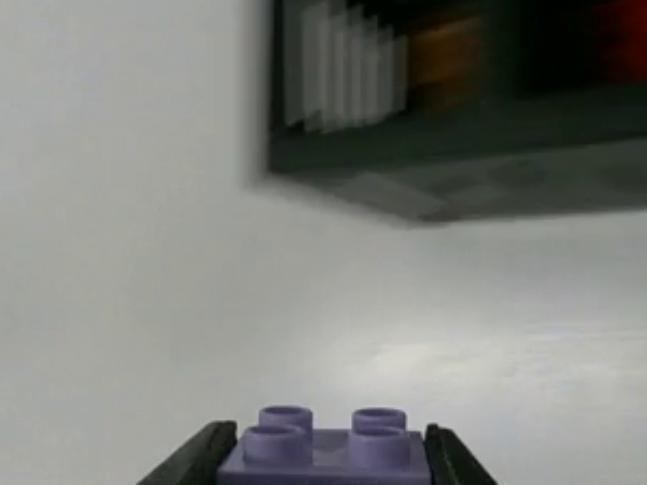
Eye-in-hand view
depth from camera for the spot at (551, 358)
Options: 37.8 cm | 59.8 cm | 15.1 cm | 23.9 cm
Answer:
37.8 cm
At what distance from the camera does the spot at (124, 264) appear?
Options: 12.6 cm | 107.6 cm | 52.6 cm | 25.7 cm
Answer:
52.6 cm
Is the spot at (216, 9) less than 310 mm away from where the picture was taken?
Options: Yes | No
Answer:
No
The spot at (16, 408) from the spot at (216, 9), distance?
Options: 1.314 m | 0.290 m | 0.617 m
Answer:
0.290 m
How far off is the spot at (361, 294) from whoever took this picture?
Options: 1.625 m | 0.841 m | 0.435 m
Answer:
0.435 m
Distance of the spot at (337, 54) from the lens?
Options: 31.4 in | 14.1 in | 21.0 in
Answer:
14.1 in
